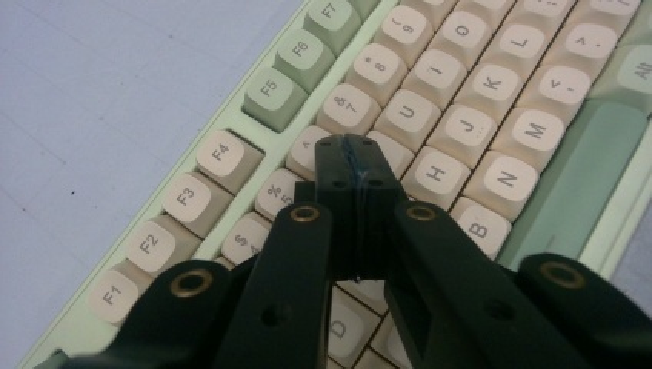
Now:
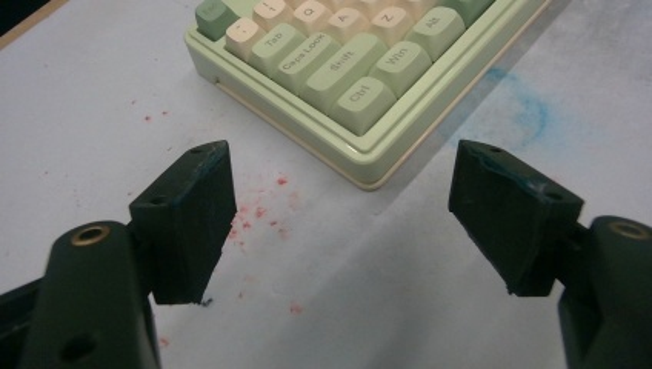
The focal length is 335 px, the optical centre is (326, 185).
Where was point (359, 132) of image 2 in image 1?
out of view
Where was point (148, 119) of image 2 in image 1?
out of view
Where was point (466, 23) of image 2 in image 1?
out of view
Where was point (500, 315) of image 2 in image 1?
out of view
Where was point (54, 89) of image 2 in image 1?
out of view
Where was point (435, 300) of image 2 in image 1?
out of view
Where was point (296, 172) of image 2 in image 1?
out of view
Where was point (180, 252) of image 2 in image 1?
on the gripper
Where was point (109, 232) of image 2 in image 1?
on the gripper
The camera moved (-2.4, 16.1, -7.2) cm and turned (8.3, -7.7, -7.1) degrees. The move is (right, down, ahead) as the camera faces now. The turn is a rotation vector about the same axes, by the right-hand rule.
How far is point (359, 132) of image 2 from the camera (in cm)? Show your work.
In image 1: out of view, so can't triangulate
Depth ≈ 13.2 cm
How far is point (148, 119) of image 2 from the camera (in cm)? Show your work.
In image 1: out of view, so can't triangulate
Depth ≈ 20.5 cm
